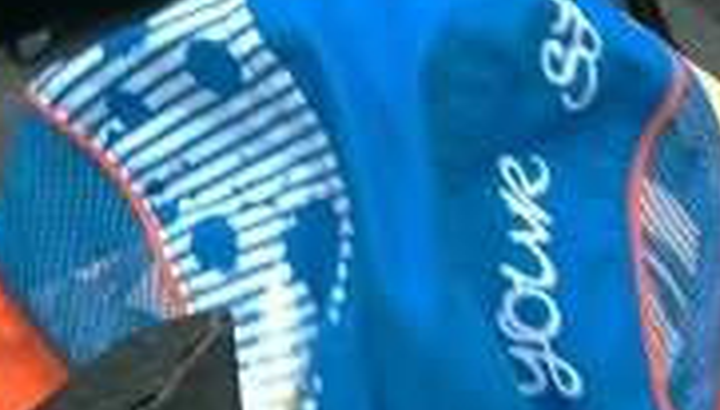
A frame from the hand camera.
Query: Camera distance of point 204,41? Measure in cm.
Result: about 16.1 cm
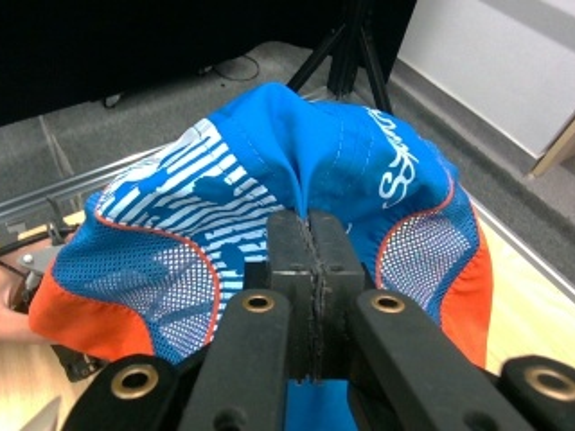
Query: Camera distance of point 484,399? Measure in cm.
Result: about 5.1 cm
